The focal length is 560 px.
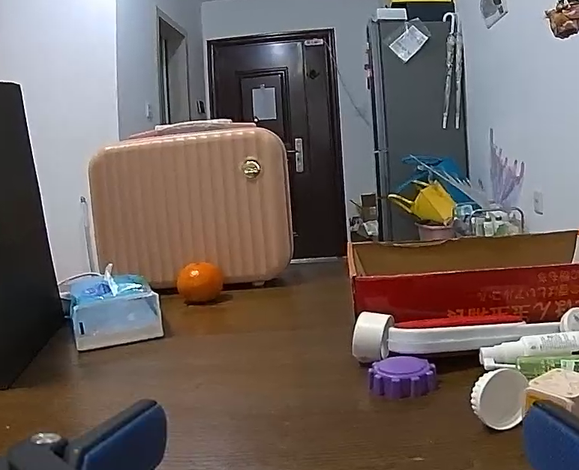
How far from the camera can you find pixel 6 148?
595 mm

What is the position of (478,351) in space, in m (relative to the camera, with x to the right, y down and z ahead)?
(0.160, 0.099, 0.451)

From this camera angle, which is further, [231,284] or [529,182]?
[529,182]

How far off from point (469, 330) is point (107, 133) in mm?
2847

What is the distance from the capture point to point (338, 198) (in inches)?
202.73

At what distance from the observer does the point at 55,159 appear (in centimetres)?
299.2

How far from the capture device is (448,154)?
3297mm

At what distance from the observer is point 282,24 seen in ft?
16.281

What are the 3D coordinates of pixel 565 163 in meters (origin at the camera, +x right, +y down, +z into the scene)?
(0.972, -0.268, 1.812)

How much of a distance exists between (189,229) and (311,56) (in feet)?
14.822

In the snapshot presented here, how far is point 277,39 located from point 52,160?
108.26 inches

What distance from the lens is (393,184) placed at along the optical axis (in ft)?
11.043

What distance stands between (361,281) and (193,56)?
15.164 ft

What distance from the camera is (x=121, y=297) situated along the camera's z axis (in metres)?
0.598

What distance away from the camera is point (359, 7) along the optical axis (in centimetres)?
489.8

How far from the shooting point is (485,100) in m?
2.770

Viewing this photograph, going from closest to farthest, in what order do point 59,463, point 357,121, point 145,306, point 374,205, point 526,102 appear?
point 59,463 < point 145,306 < point 526,102 < point 374,205 < point 357,121

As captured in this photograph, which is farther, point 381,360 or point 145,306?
point 145,306

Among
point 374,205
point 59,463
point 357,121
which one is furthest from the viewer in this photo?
point 357,121

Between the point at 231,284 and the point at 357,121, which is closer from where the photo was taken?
the point at 231,284

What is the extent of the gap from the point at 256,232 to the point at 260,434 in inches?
18.67

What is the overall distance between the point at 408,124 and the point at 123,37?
1775 millimetres

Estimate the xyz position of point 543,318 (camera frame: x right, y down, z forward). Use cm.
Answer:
(24.8, 8.1, 50.5)
